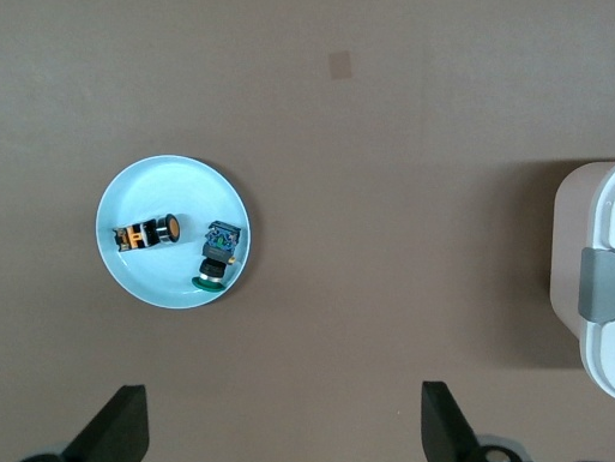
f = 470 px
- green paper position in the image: not visible
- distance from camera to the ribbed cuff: not in frame
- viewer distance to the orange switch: 21 inches
